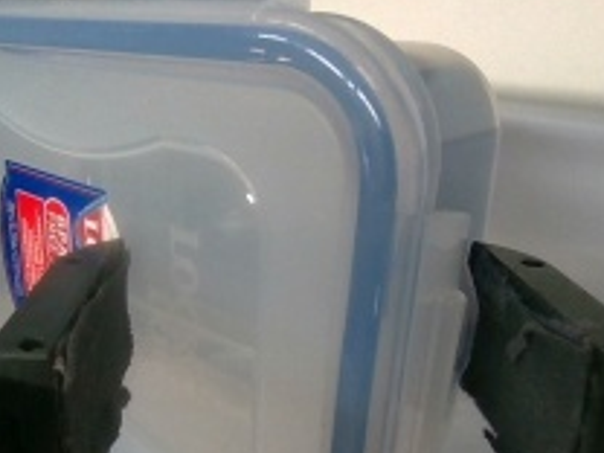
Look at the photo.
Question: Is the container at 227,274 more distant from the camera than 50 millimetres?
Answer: Yes

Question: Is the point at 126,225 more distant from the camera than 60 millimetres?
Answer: Yes

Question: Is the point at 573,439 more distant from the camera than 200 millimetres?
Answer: No

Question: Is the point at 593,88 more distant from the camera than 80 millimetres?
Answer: Yes

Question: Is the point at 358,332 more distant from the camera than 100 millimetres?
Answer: No

